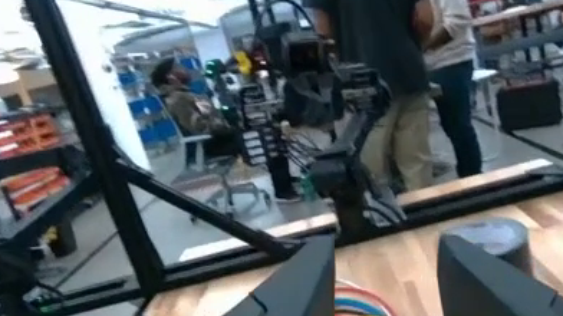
Give the depth of the point at (x=125, y=7) relative to the camera.
Answer:
529.0 cm from the camera.
Give the depth of the point at (x=66, y=254) relative to the camera.
Answer:
391.5 cm from the camera.
Give the depth of the point at (x=526, y=279) relative to the camera.
Answer:
7.4 cm from the camera.
Give the depth of the point at (x=302, y=257) relative to the camera.
Answer:
8.9 cm from the camera.
Give the depth of the point at (x=29, y=81) relative to the camera.
Answer:
504.0 cm from the camera.
